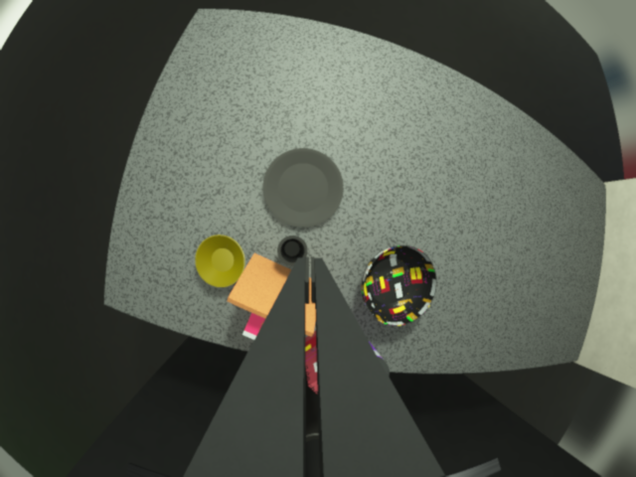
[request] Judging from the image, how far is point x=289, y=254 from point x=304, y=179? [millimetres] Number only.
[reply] 133
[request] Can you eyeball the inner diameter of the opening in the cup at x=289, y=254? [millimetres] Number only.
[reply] 37
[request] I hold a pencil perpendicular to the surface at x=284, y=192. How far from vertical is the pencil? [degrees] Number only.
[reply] 0
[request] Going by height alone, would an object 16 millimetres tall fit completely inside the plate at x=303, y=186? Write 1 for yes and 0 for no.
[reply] 0
